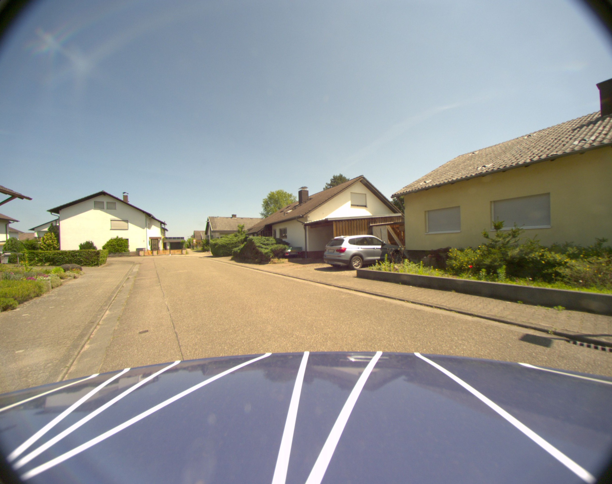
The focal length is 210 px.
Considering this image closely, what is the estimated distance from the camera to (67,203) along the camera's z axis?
2869 centimetres

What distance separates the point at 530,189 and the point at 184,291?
42.5 ft

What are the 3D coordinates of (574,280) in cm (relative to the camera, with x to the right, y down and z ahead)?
(630, 85, 506)

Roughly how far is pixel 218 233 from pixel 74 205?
19.8m

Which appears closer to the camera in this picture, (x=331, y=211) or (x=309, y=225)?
(x=309, y=225)

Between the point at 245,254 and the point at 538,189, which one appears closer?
the point at 538,189

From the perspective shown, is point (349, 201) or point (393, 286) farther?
point (349, 201)

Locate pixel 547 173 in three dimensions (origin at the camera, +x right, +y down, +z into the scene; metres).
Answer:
(8.30, -2.44, 7.41)

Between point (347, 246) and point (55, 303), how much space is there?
10.3 metres

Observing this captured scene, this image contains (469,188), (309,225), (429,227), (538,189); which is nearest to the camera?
(538,189)

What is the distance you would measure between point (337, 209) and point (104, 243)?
34465mm

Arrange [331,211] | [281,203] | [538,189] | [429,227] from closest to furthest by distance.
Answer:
[538,189] → [429,227] → [331,211] → [281,203]

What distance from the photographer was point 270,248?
666 inches

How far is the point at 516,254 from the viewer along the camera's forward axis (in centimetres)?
636

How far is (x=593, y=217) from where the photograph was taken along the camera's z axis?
6603mm

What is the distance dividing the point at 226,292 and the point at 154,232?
1556 inches

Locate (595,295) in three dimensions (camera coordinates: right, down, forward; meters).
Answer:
(6.18, 1.09, 4.62)

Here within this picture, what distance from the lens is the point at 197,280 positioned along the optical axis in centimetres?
977

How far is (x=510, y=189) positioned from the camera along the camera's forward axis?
325 inches

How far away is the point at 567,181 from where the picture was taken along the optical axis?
7.03 m

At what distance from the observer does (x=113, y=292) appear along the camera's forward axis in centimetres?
783

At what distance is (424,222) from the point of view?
37.0 ft

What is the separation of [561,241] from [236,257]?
19762 millimetres
